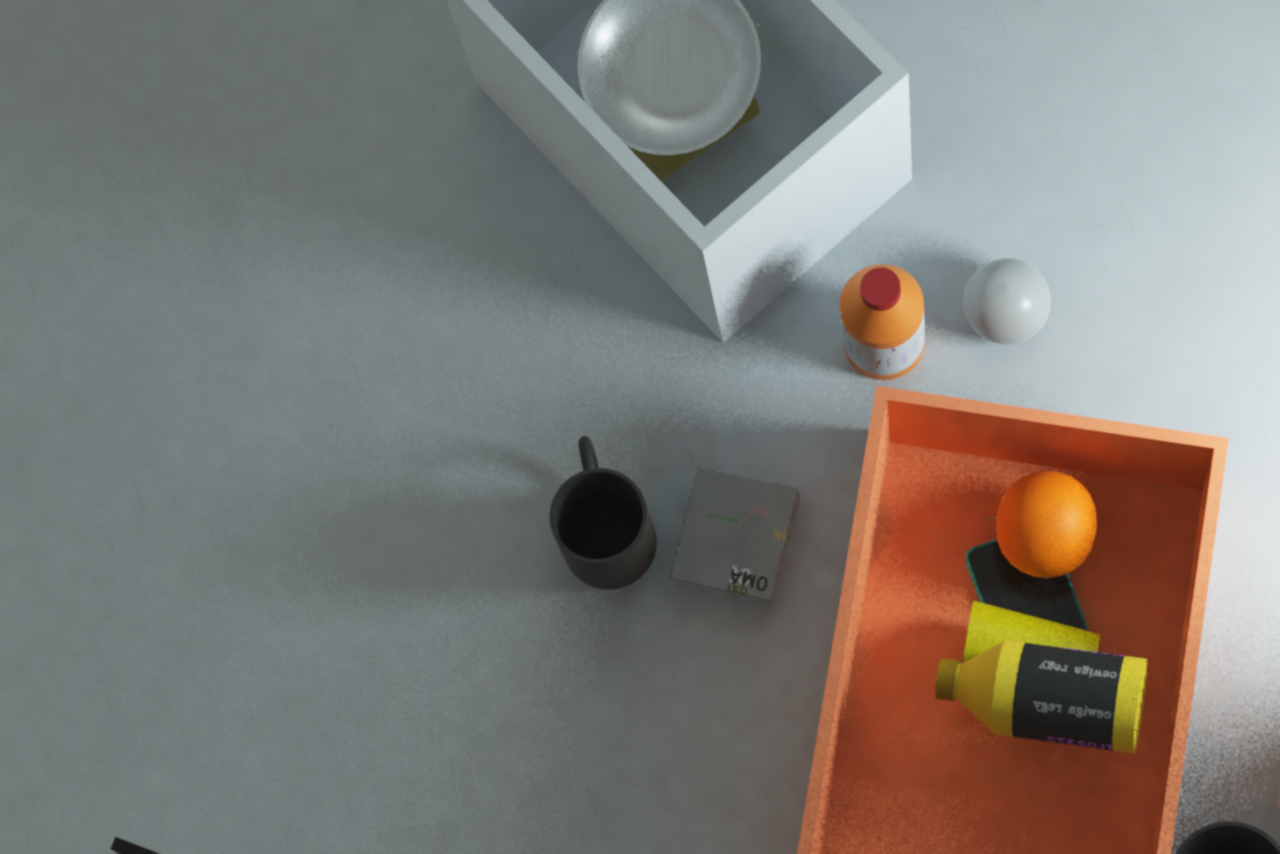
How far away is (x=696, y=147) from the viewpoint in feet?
8.155

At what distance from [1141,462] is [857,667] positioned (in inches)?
10.39

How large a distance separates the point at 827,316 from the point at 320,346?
15.82 inches

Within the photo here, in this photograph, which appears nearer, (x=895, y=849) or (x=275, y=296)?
(x=895, y=849)

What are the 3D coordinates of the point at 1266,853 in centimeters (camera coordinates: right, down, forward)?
(45.0, 30.6, 239.6)

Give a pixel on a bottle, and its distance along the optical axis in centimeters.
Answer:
(882, 322), 248.8 centimeters

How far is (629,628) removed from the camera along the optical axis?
2.555 m

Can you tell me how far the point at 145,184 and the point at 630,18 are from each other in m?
0.443

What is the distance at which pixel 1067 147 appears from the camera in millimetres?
2631

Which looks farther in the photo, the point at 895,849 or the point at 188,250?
the point at 188,250

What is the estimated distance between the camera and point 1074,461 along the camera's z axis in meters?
2.531

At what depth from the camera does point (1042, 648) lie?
2.408 meters

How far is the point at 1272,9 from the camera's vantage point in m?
2.648

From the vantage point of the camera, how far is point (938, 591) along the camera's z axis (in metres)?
2.538

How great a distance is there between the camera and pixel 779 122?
265.5 centimetres

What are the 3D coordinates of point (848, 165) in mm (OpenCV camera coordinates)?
(156, -195, 2491)

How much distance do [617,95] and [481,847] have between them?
0.577m
